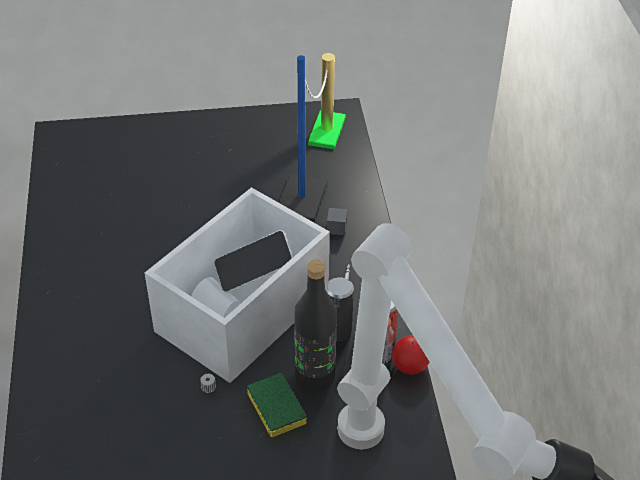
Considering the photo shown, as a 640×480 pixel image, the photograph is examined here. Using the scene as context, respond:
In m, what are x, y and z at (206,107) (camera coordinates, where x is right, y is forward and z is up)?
(-0.436, 4.004, 0.509)

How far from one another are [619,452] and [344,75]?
2.44 metres

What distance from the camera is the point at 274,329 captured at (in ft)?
6.60

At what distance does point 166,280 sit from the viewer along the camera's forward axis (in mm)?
1980

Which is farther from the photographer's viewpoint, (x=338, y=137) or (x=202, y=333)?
(x=338, y=137)

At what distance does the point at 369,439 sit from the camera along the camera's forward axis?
6.042 feet

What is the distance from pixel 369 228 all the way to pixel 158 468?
0.72m

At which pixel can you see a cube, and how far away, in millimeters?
(337, 221), 2215 millimeters

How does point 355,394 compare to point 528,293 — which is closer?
point 355,394

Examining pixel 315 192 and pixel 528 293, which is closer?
pixel 315 192

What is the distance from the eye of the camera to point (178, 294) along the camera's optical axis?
1.89m

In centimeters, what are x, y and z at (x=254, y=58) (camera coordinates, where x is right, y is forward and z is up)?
(-26.6, 423.0, 73.6)

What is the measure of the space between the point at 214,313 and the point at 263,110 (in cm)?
81.5

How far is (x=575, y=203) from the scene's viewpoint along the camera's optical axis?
2.14 m

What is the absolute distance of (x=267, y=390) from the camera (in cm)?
192.2

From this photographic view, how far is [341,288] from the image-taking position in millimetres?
1954

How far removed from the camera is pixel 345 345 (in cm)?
203.0

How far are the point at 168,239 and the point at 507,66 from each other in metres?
0.94

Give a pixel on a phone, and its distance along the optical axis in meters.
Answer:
(253, 261), 2.024 meters
